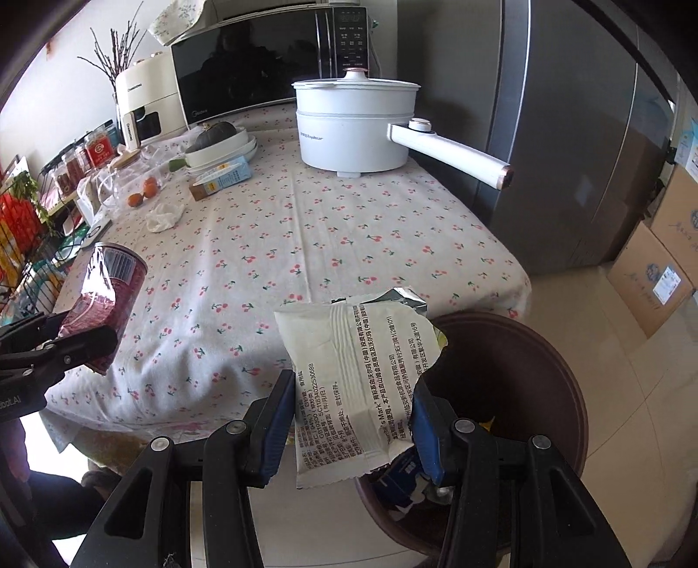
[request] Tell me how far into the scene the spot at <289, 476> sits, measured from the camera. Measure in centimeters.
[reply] 42 cm
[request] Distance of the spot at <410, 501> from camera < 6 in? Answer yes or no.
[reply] no
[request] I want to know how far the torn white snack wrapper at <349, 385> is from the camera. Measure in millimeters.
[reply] 104 mm
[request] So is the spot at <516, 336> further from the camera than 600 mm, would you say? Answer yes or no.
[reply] no
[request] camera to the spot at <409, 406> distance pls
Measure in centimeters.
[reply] 10 cm
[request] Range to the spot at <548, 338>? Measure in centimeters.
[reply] 56 cm
